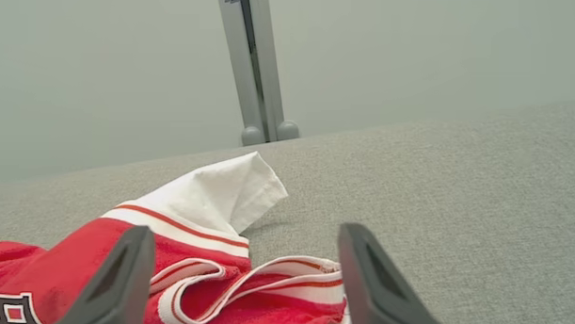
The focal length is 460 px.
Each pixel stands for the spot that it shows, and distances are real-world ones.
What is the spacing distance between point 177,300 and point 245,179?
0.124 meters

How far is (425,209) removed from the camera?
0.369m

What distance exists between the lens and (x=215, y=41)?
83.3 cm

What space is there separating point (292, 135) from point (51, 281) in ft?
2.171

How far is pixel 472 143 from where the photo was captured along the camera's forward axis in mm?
461

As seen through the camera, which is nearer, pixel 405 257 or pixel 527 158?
pixel 405 257

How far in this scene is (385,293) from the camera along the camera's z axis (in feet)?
0.291

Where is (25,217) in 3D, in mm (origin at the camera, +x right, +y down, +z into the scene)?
(-262, 55, 438)

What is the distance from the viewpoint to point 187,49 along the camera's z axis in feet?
2.740

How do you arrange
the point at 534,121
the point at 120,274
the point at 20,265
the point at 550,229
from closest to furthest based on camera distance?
1. the point at 120,274
2. the point at 20,265
3. the point at 550,229
4. the point at 534,121

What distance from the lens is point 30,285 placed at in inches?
10.65

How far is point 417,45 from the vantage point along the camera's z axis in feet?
2.754

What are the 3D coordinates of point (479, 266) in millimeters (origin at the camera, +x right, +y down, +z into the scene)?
(122, 67, 309)

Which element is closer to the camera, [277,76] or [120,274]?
[120,274]

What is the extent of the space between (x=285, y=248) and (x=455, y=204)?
0.439 ft

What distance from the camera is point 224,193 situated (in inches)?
13.10

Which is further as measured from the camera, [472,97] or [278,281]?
[472,97]

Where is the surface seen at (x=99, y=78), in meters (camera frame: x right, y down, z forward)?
(-0.349, -0.155, 0.850)

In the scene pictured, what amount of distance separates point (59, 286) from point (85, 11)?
0.670 m

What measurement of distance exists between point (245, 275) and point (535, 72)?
76.9cm

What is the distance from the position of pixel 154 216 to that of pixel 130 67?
0.625 metres

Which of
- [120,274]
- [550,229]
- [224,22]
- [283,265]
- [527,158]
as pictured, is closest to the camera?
[120,274]

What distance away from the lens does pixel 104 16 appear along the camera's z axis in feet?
2.635
